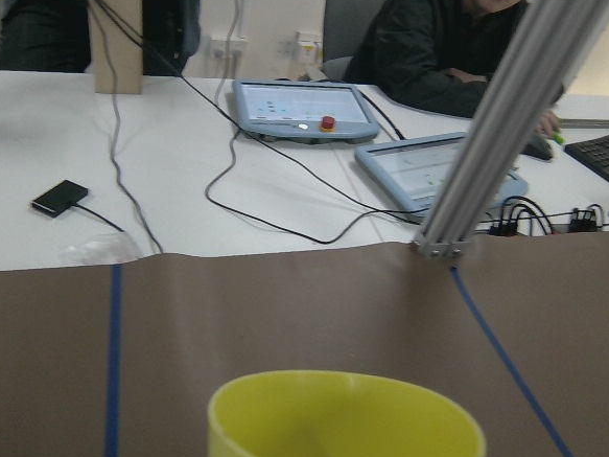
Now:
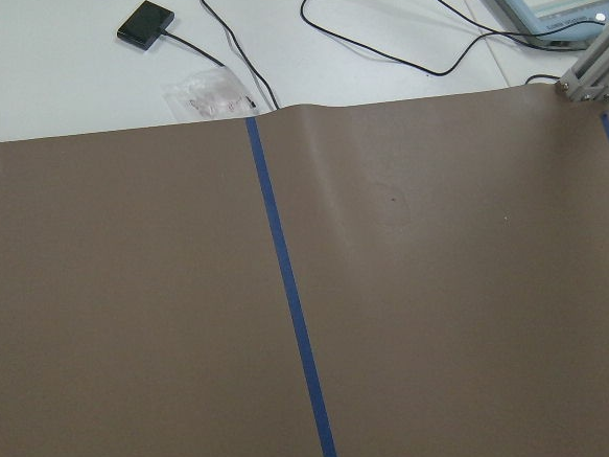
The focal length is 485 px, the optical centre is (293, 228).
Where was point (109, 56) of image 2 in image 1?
[18, 222]
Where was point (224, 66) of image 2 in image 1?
[123, 231]
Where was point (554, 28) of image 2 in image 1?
[426, 207]
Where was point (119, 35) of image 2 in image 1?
[33, 205]
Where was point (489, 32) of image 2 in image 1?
[372, 211]
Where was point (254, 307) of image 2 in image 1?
[71, 441]
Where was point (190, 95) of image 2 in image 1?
[84, 254]
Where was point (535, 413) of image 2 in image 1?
out of view
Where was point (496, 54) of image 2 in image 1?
[378, 228]
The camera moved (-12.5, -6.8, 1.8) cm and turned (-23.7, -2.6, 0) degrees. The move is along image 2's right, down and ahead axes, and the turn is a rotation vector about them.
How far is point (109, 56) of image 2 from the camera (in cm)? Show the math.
In image 1: (18, 222)
Lens distortion: small
With the camera's turn undone = (18, 222) rotated by (23.7, 2.6, 0) degrees = (22, 11)
Shift in x = 22 - 109 = -87 px
Pixels from centre = 22 - 293 = -271 px
Depth = (focal length * move right - pixels from centre * move ahead) / shift = (485 * (-12.5) - (-271) * 1.8) / (-87) = (-6062.5 - (-487.8)) / (-87) = -5574.7 / (-87) = 64.1 cm
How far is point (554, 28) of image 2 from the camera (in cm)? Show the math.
In image 1: (426, 207)
Lens distortion: small
With the camera's turn undone = (426, 207) rotated by (23.7, 2.6, 0) degrees = (467, -12)
Shift in x = 467 - 554 = -87 px
Pixels from centre = 467 - 293 = 174 px
Depth = (focal length * move right - pixels from centre * move ahead) / shift = (485 * (-12.5) - 174 * 1.8) / (-87) = (-6062.5 - 313.2) / (-87) = -6375.7 / (-87) = 73.3 cm
